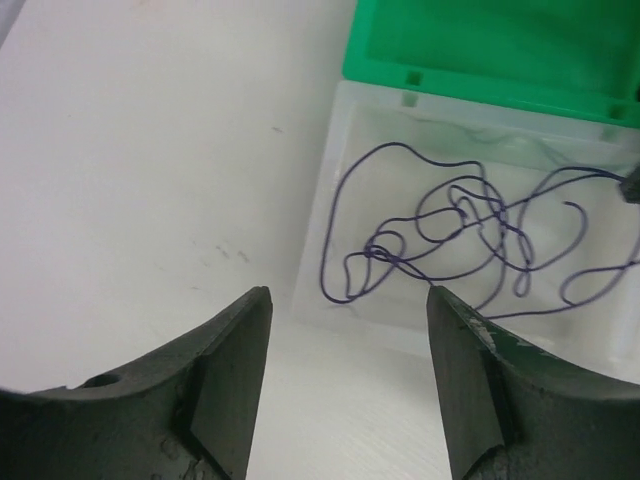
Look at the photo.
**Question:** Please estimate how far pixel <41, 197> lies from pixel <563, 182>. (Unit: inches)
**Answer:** 14.8 inches

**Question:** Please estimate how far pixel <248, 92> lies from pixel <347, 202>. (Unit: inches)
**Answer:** 4.1 inches

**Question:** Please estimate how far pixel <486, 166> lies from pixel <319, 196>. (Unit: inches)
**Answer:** 4.2 inches

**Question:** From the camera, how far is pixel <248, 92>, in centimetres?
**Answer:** 30.5 centimetres

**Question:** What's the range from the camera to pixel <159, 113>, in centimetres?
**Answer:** 32.3 centimetres

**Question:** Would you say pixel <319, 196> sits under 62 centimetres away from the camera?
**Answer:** yes

